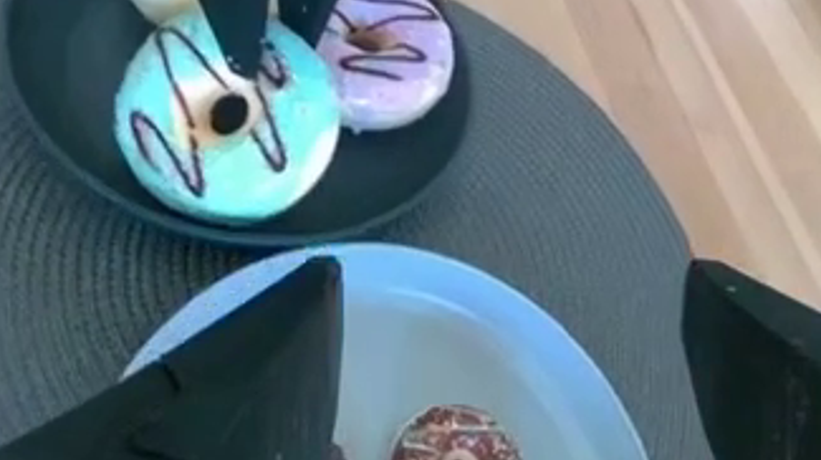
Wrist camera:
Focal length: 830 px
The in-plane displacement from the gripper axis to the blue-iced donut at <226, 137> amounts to 3.5 inches to the left and 1.4 inches down.
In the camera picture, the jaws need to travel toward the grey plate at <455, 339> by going down.
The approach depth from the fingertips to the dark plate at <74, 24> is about 9.6 inches.
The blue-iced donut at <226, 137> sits 8.2 inches from the gripper's fingertips.
